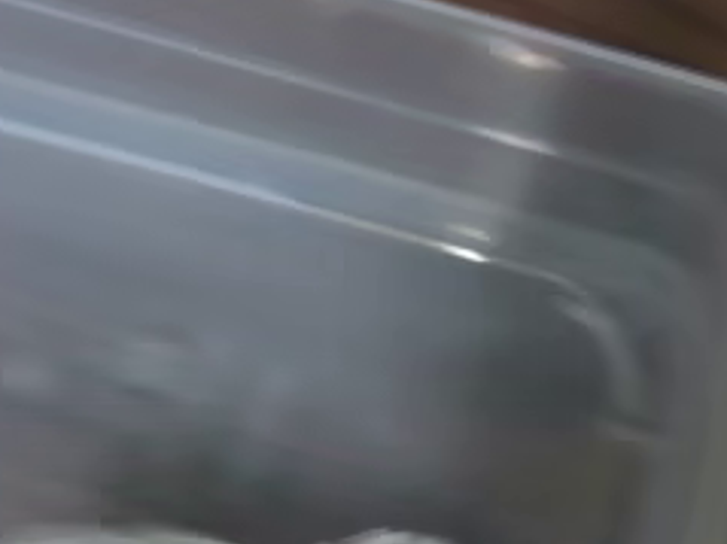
- What distance separates pixel 247,402 from the camera?
[A] 25.2cm
[B] 11.7cm
- [A] 25.2cm
- What is the distance between the camera and pixel 375,338?
[A] 25.4cm
[B] 40.6cm
- [A] 25.4cm
- I need to know if pixel 381,268 is closer than 39cm to the camera.
[A] No
[B] Yes
- [B] Yes
- In this photo, does pixel 427,101 lie less than 10cm from the point the shot was taken from?
[A] No
[B] Yes
- [A] No
